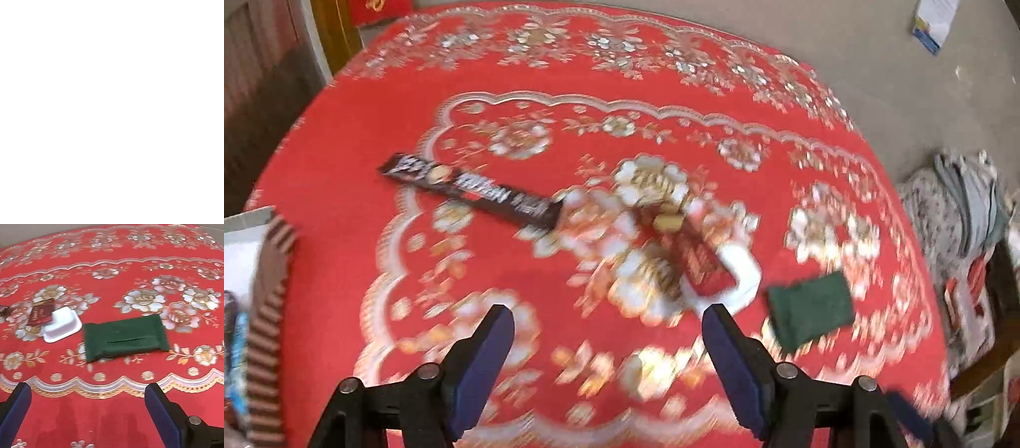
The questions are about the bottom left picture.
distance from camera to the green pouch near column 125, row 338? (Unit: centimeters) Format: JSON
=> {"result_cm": 19.4}
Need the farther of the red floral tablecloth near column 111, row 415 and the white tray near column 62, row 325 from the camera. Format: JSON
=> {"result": "white tray"}
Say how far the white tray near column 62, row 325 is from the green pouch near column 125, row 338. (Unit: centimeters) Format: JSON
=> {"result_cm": 7.8}
